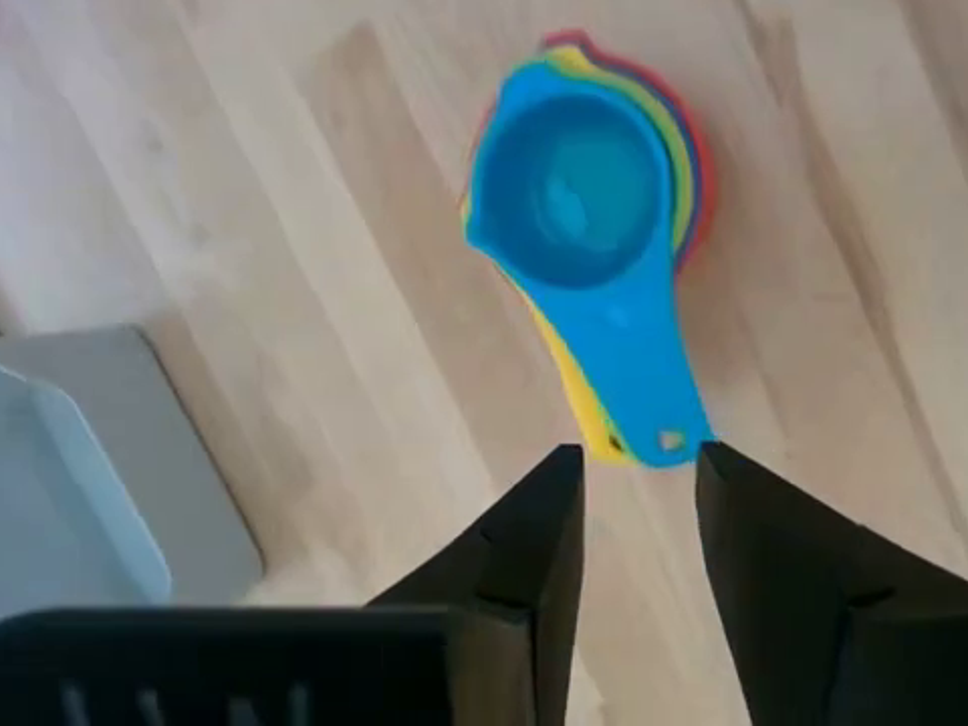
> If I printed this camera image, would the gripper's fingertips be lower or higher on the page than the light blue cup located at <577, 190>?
lower
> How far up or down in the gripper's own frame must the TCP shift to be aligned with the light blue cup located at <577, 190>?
up 0.037 metres
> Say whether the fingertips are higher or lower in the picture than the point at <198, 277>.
lower
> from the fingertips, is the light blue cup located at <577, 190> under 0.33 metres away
yep
